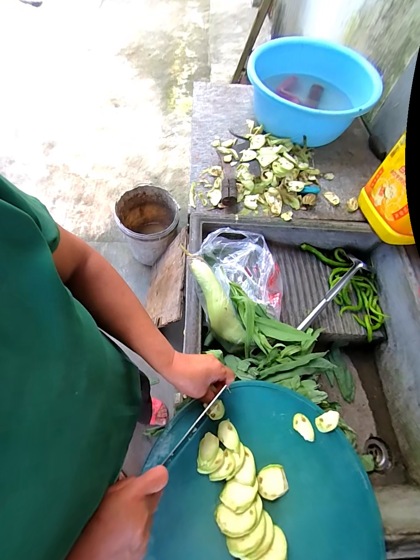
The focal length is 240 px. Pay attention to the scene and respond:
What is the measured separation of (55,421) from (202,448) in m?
0.266

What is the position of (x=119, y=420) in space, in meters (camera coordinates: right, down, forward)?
(-0.110, 0.171, 0.298)

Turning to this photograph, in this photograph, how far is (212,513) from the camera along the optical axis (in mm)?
342

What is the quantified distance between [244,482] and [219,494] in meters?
0.039

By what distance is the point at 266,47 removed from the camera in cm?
74.8

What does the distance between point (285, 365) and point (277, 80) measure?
94.3 cm

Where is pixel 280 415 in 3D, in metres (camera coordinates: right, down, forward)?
(0.118, 0.228, 0.411)

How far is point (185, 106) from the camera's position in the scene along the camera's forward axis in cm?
213.1

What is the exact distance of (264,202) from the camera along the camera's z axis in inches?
26.39

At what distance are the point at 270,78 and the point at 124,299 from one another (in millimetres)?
933

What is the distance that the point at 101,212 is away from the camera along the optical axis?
1552 millimetres

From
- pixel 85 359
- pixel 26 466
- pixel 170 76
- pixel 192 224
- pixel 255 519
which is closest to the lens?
pixel 26 466

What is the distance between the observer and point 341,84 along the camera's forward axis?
33.90 inches

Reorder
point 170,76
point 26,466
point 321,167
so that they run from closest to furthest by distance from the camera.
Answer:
point 26,466 → point 321,167 → point 170,76

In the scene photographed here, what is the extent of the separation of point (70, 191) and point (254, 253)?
159.4cm

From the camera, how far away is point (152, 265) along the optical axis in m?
1.335

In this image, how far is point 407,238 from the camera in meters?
0.578

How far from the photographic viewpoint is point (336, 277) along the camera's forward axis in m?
0.651

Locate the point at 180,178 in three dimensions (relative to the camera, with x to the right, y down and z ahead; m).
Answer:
(-0.203, -0.710, 1.711)

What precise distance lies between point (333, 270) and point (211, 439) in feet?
1.686

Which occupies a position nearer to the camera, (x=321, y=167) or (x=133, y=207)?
(x=321, y=167)

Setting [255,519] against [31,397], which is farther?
[255,519]
